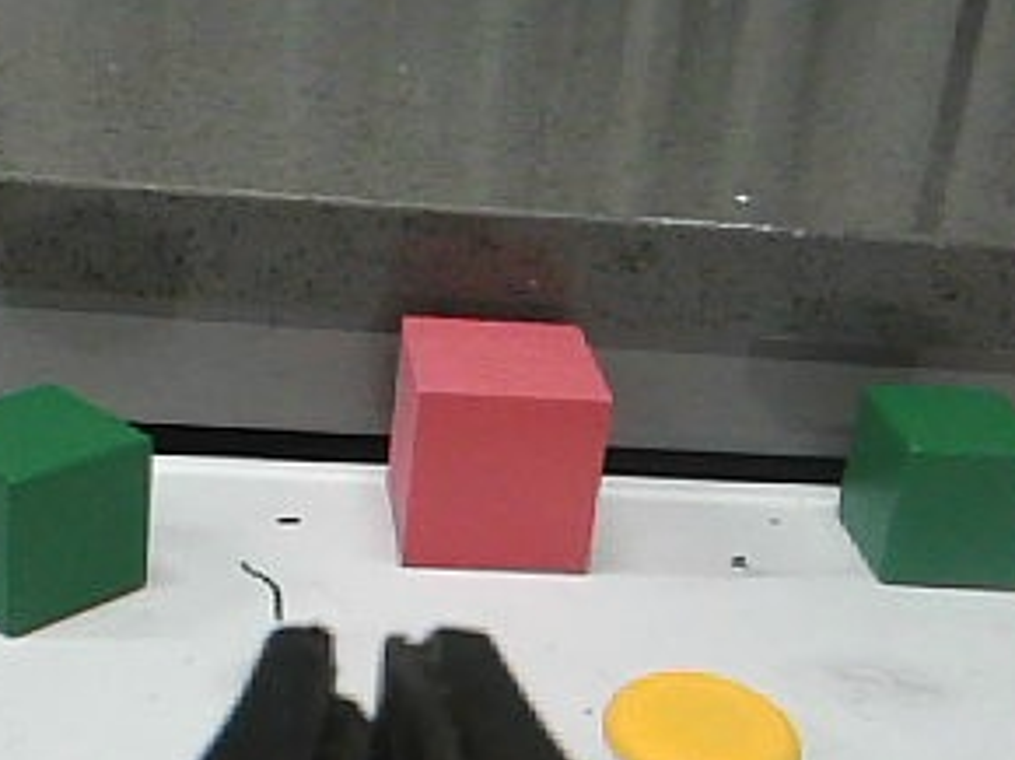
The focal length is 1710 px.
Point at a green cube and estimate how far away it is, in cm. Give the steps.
Position in the image: (26, 478)
Opposite edges: (33, 390), (33, 628)
Apparent span = 628 − 390 = 238 px
True span ≈ 7.0 cm
Distance = focal length × true span ÷ apparent span = 1710 × 7.0 ÷ 238 = 50.3 cm
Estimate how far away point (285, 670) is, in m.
0.11
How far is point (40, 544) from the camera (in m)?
0.47
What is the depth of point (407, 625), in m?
0.50
